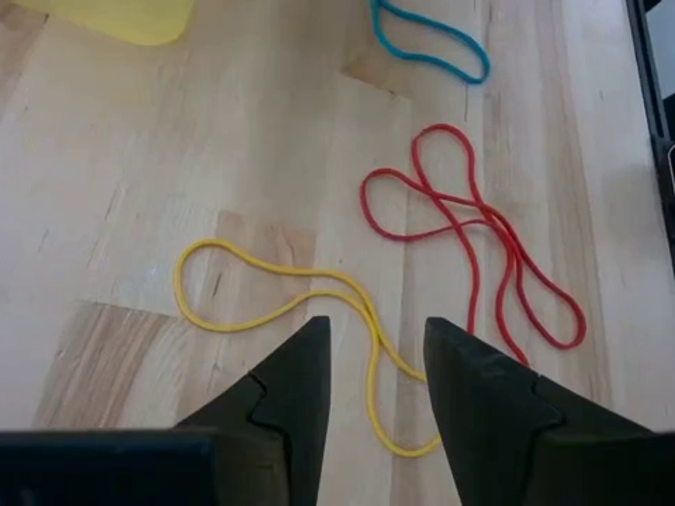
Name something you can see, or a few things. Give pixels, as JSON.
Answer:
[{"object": "yellow band", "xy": [293, 287]}]

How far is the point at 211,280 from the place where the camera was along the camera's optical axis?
18.2 cm

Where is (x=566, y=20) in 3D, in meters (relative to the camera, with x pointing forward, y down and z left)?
(0.329, -0.169, -0.166)

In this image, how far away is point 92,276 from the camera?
168 mm

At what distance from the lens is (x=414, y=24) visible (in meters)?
0.271

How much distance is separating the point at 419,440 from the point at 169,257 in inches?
5.02

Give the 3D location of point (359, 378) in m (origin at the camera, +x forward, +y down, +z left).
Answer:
(0.190, 0.053, -0.009)

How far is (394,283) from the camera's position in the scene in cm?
21.0

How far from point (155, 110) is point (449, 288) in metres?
0.156

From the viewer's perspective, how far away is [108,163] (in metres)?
0.183

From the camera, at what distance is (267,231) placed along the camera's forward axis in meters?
0.197

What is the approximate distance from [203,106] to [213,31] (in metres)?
0.044

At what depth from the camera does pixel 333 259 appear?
20.4 cm

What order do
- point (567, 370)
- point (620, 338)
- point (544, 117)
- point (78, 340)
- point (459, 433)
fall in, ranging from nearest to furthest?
point (459, 433) < point (78, 340) < point (567, 370) < point (620, 338) < point (544, 117)

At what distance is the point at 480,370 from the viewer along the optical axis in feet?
0.249

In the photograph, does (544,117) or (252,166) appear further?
(544,117)

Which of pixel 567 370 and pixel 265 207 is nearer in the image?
pixel 265 207
